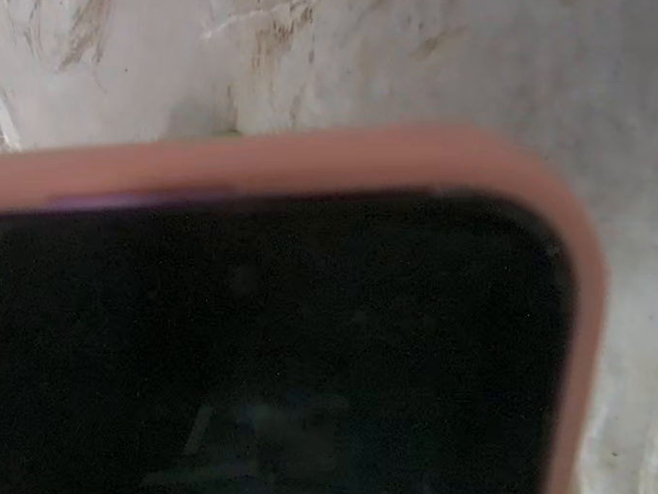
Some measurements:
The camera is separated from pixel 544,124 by 18 cm.
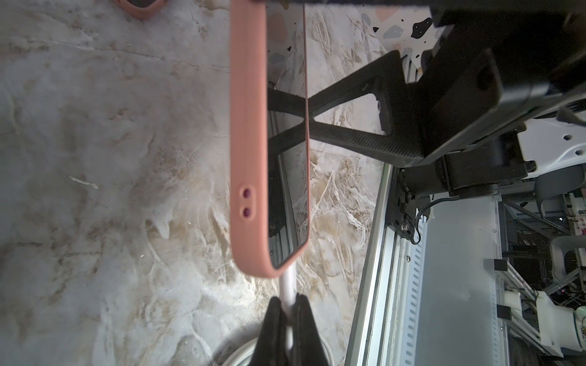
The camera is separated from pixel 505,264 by 57 cm.
